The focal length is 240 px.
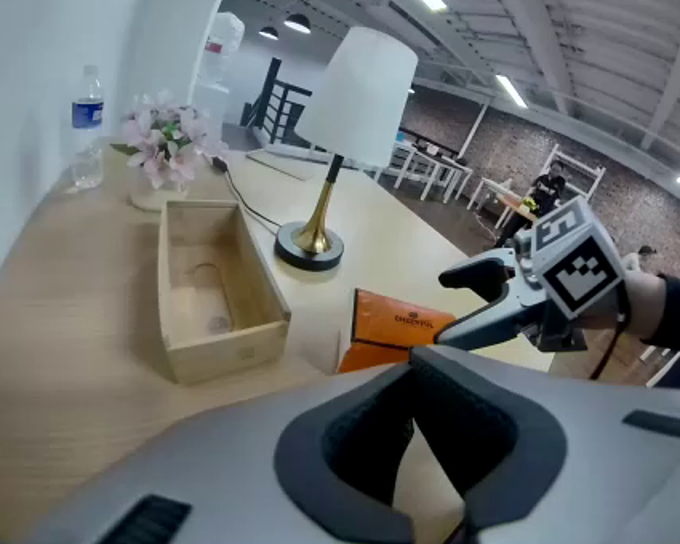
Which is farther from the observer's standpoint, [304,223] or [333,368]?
[304,223]

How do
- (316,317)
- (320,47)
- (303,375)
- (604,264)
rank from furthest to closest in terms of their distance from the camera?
(320,47) → (316,317) → (303,375) → (604,264)

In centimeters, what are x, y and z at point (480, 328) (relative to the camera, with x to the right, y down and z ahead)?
(12.3, 5.6, 19.3)

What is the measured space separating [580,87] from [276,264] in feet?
13.85

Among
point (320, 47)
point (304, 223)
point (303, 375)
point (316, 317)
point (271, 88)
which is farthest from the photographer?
point (320, 47)

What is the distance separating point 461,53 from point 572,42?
5.731 feet

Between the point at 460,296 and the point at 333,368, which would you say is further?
the point at 460,296

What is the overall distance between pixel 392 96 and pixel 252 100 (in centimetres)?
514.2

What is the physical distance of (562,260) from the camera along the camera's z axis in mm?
133

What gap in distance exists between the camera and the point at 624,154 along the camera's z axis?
1.73 meters

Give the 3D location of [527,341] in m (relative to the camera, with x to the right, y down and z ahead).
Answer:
(0.384, 0.167, 0.414)

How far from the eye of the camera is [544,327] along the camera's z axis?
0.17 meters

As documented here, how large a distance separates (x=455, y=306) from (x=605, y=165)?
4.45m

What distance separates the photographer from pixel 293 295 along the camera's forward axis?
0.38 metres

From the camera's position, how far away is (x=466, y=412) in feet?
0.23

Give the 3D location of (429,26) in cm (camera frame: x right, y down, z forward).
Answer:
(97.1, -326.0, 206.1)

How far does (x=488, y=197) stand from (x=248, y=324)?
15.590 feet

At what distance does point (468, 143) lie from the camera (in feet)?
12.70

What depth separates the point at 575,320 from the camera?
0.16m

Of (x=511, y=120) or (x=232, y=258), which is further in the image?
(x=511, y=120)

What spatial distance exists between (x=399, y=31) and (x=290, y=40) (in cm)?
222.1

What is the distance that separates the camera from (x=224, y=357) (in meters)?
0.24

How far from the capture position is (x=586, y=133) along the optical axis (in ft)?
7.08
